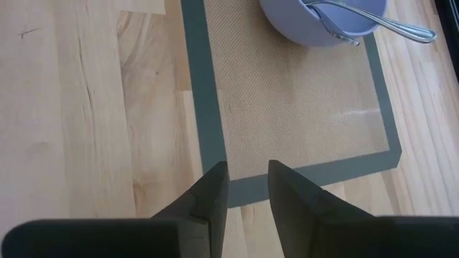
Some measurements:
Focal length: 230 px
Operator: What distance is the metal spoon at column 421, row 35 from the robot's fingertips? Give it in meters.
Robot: 0.228
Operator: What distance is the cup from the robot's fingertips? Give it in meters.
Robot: 0.170
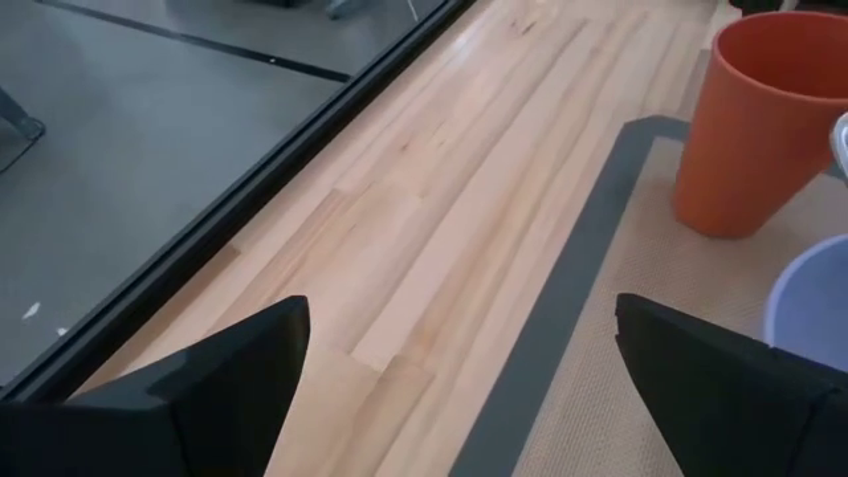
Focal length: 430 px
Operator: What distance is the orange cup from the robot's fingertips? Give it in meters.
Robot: 0.184
